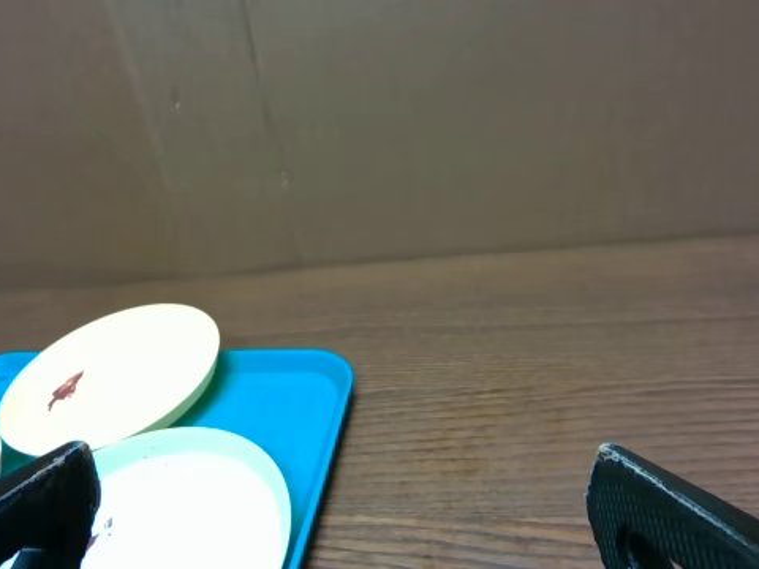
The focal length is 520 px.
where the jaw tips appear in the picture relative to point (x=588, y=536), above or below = above
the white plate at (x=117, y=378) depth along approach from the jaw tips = 31.7 cm
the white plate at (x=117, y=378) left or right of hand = left
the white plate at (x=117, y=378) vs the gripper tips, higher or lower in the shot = higher
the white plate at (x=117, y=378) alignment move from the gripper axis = left 20.6 cm / down 20.4 cm
